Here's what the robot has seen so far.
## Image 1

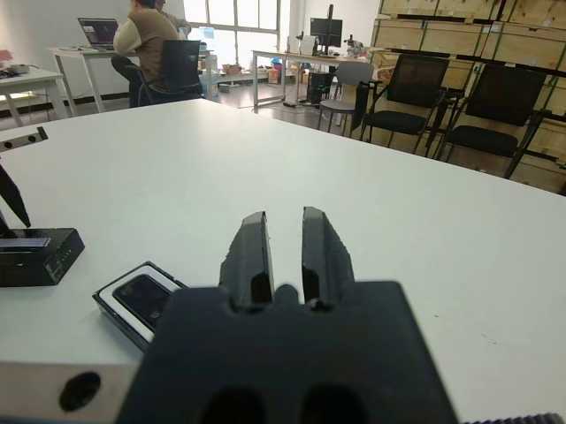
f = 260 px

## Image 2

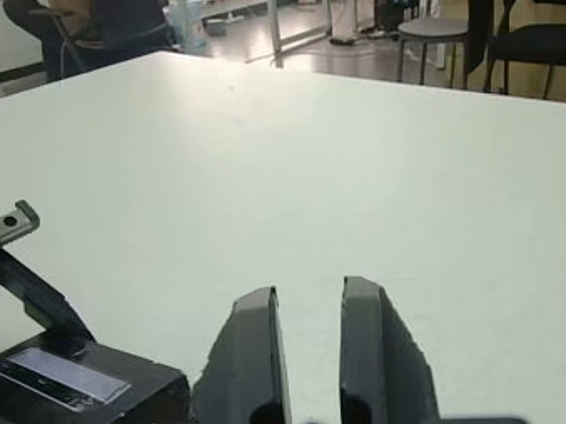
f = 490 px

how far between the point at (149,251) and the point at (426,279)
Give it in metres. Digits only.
0.20
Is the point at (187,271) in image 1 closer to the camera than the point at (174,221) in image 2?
yes
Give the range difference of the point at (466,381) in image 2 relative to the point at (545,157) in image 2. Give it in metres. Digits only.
-0.23
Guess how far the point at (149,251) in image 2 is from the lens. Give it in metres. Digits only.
0.37
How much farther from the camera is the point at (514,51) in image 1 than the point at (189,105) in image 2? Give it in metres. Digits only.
1.23
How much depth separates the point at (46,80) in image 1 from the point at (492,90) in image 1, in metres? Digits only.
0.84
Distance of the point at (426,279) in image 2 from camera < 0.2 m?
no
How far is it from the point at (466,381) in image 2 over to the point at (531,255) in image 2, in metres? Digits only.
0.13
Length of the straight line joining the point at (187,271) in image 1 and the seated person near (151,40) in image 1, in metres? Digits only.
2.38
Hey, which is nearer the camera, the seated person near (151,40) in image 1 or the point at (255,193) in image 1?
point at (255,193) in image 1
